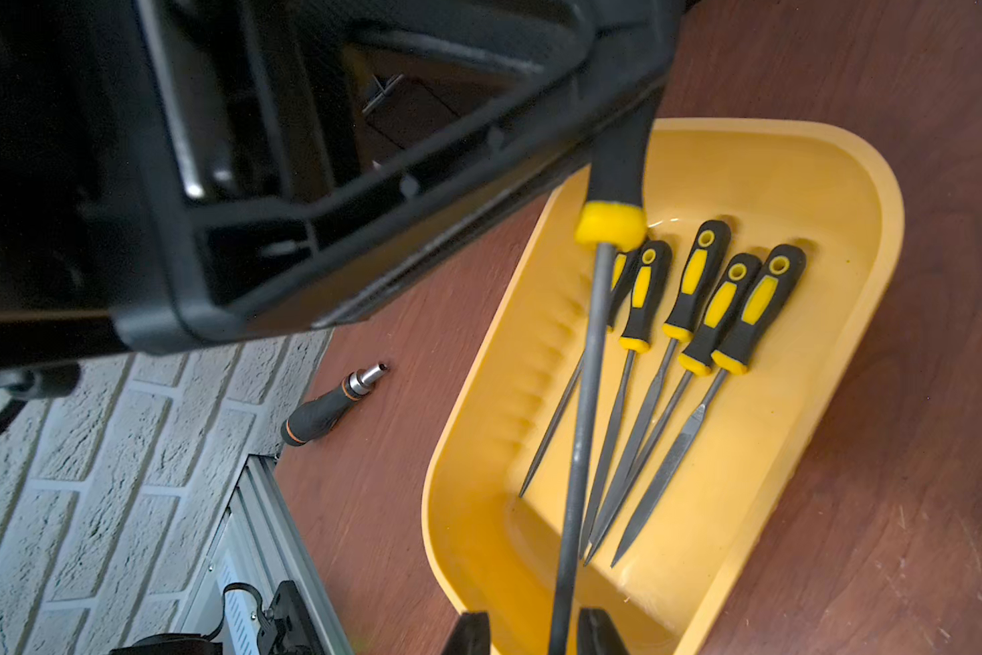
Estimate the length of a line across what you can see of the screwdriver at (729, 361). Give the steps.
Actual size ~ 17.4 cm
Opposite edges: (615, 564), (795, 247)
Size in the image = sqrt((795 - 615)**2 + (564 - 247)**2) = 365 px
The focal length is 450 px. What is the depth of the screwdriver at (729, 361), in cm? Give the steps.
Distance = focal length * actual size / size in the image = 450 * 17.4 / 365 = 21.5 cm
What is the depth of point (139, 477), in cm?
50.8
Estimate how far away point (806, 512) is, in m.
0.197
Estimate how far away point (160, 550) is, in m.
0.556
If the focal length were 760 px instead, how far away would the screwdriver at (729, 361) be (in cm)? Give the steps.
Distance = focal length * actual size / size in the image = 760 * 17.4 / 365 = 36.2 cm
